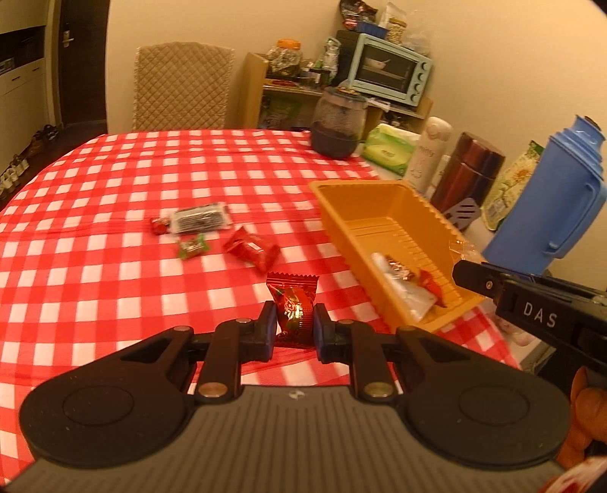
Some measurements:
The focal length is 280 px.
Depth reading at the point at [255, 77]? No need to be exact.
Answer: around 41 inches
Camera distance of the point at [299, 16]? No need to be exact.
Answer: around 43 inches
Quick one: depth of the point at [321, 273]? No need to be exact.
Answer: around 14 inches
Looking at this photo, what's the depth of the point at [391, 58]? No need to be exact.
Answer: around 44 inches
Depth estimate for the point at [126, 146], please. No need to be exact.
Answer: around 21 inches
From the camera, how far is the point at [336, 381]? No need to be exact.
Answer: around 10 inches
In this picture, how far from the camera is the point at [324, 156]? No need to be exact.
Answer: around 26 inches
